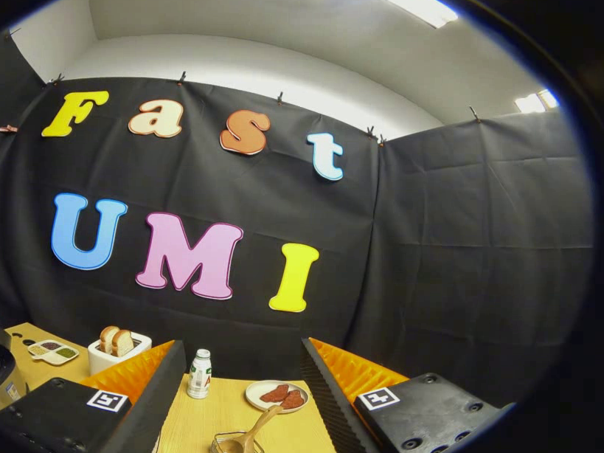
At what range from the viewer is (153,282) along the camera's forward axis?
27.88 inches

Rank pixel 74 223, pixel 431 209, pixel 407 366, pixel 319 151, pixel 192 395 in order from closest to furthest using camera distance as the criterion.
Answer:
pixel 192 395 → pixel 74 223 → pixel 407 366 → pixel 431 209 → pixel 319 151

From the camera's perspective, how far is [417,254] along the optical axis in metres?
0.952

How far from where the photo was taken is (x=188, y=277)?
2.524 ft

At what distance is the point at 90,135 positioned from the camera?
58.4 cm

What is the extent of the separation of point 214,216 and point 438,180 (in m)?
1.021

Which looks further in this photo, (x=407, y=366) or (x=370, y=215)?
(x=370, y=215)

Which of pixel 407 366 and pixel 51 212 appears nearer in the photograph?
pixel 51 212

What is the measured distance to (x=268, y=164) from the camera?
0.992 m

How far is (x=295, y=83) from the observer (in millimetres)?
1282

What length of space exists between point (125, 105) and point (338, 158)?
41.39 inches

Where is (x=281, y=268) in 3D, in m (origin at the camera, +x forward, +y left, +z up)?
(0.930, 0.079, -0.190)

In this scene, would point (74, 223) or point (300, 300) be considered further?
point (300, 300)

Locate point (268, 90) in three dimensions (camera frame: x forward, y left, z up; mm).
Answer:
(1179, 136, 909)

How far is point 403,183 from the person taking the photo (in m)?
1.143

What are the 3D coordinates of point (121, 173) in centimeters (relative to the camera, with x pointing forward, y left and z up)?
(68.8, 66.5, 24.3)

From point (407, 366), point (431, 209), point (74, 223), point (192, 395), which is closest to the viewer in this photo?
point (192, 395)

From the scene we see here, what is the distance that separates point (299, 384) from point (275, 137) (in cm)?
117.5

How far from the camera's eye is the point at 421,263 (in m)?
0.920

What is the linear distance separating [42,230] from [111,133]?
20.73 inches

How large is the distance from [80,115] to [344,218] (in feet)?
4.285

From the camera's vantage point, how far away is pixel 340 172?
45.20 inches

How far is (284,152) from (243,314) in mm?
807
